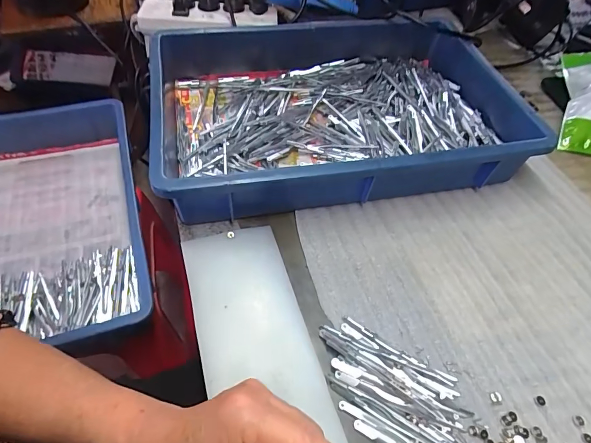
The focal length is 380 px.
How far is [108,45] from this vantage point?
36.24 inches

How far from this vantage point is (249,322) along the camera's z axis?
1.139 feet

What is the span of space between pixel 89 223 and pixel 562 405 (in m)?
0.656

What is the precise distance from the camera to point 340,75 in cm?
56.3

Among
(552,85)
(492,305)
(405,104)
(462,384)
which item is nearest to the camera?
(462,384)

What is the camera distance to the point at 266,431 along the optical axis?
7.60 inches

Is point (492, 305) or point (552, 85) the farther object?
point (552, 85)

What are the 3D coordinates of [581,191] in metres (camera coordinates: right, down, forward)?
(0.357, -0.037, 0.473)

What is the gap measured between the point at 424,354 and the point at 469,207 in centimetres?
20.2

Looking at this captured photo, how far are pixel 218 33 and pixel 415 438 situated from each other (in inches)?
20.88

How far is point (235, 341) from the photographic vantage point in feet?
1.105

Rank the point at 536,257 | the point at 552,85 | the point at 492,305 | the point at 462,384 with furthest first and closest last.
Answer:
the point at 552,85 > the point at 536,257 > the point at 492,305 > the point at 462,384

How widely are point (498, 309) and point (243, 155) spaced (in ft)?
1.070

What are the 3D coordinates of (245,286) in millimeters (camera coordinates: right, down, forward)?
(-48, 63, 366)

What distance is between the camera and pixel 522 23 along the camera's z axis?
2.213 feet

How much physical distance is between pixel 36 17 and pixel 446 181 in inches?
38.63

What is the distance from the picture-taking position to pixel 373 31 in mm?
556

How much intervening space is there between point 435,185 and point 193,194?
10.88 inches

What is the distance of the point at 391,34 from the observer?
1.855 feet

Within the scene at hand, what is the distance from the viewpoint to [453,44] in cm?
54.8

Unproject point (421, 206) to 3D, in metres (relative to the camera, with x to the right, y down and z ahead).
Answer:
(0.151, -0.018, 0.455)

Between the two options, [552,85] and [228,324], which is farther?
[552,85]

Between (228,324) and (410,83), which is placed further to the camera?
(410,83)
